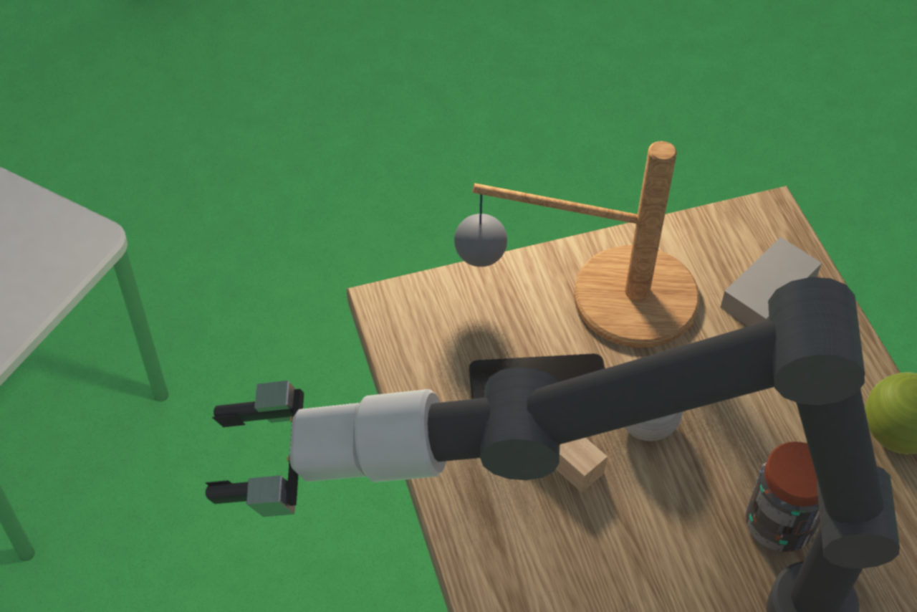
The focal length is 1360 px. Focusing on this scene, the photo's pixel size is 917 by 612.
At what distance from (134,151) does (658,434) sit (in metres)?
1.872

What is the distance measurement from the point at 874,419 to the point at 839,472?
0.351 metres

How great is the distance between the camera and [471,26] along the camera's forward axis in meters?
3.196

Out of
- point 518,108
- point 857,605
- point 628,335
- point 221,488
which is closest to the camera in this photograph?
point 221,488

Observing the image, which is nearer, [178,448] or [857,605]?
[857,605]

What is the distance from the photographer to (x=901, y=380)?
53.73 inches

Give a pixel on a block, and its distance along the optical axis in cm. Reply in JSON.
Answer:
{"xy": [766, 280], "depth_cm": 149.6}

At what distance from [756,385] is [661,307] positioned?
0.538 meters

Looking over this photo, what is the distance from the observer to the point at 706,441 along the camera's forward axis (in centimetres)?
140.5

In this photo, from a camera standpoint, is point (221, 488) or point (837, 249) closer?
point (221, 488)

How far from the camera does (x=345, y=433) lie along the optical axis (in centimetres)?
108.5

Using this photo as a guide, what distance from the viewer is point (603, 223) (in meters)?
2.828

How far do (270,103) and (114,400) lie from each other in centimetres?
82.3

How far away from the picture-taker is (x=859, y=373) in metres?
0.920

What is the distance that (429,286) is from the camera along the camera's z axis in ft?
5.007

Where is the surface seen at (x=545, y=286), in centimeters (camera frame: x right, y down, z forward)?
(9.8, -2.2, 152.7)

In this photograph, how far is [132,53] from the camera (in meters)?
3.131

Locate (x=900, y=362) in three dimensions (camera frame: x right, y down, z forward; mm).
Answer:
(851, 108, 2620)
